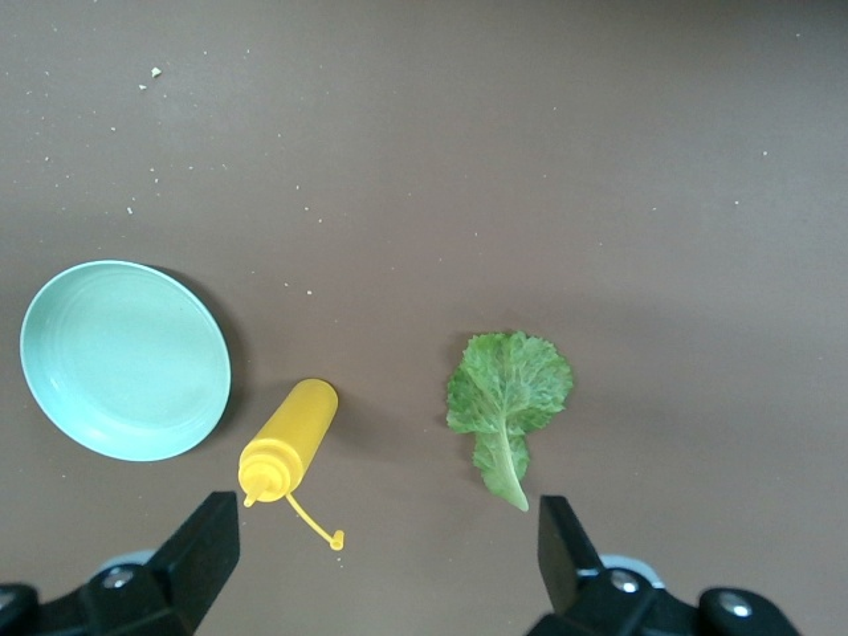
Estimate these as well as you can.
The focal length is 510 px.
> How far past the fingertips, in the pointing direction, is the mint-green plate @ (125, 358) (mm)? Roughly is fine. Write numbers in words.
Three hundred thirty-five millimetres
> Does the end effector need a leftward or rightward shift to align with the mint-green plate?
Left
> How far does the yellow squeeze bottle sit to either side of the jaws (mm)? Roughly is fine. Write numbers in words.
Left by ninety-one millimetres
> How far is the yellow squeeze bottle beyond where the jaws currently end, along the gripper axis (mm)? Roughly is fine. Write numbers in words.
One hundred eighty millimetres
